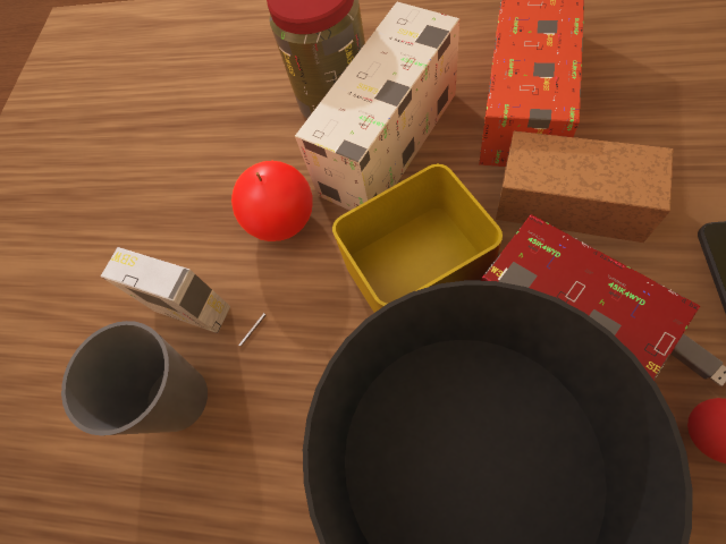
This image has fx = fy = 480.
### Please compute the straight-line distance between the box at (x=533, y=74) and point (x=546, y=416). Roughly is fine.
Approx. 29 cm

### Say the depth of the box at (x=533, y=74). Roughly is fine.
Approx. 42 cm

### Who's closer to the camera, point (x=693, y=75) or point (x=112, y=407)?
Point (x=112, y=407)

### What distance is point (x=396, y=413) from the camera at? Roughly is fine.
Approx. 38 cm

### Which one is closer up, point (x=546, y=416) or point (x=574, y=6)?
Point (x=546, y=416)

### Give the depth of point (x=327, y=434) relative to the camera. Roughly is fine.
Approx. 32 cm

